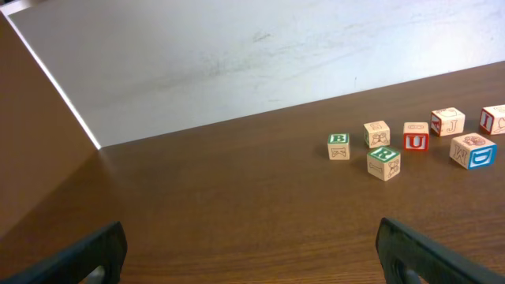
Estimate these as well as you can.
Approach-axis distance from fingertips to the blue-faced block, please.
19.4 centimeters.

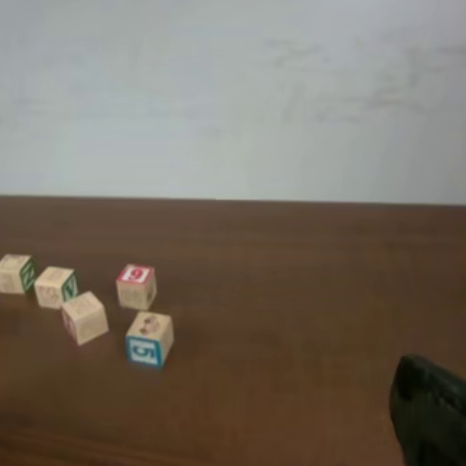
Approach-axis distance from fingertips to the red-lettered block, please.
26.2 centimeters.

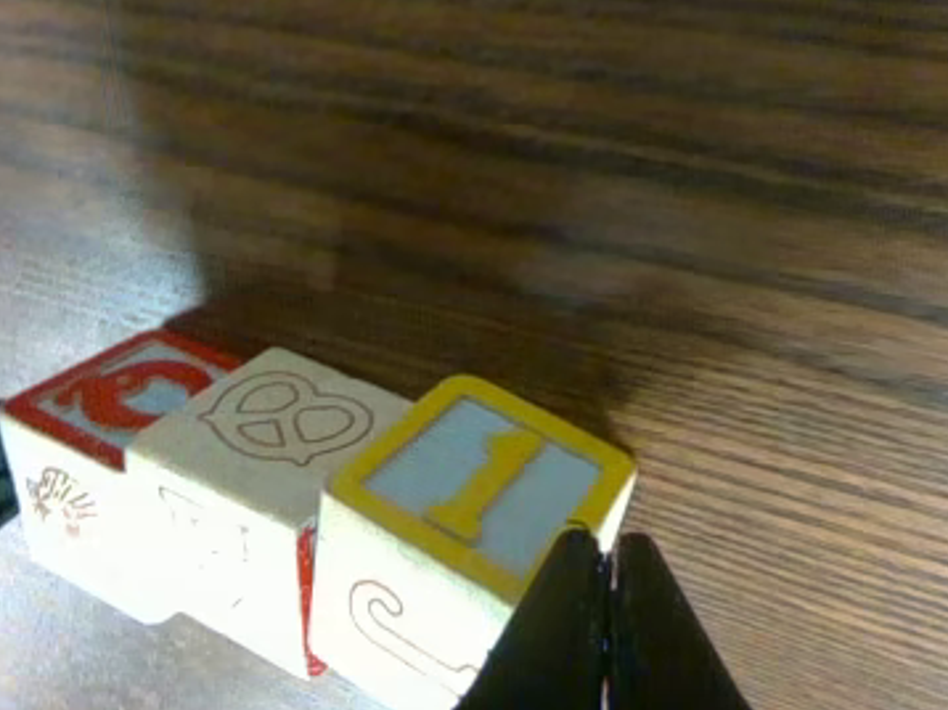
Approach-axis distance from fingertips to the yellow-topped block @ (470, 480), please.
1.3 centimeters.

